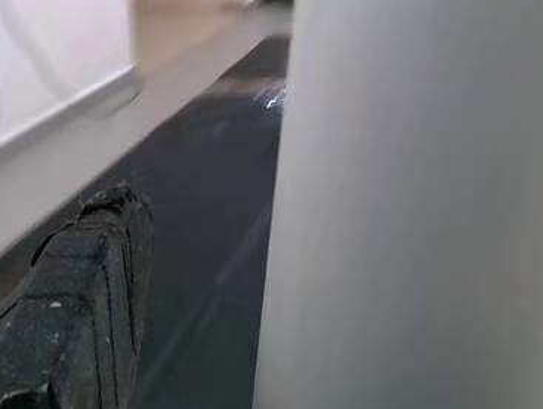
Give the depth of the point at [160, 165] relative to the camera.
Estimated at 52.8cm.

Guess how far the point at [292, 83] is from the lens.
That's 5.9cm.

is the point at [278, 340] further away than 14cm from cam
no

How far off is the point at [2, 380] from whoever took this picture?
The depth is 6.2cm.

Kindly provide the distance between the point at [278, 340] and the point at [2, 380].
Close to 2.9cm.

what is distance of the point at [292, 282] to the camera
6.3cm, roughly.

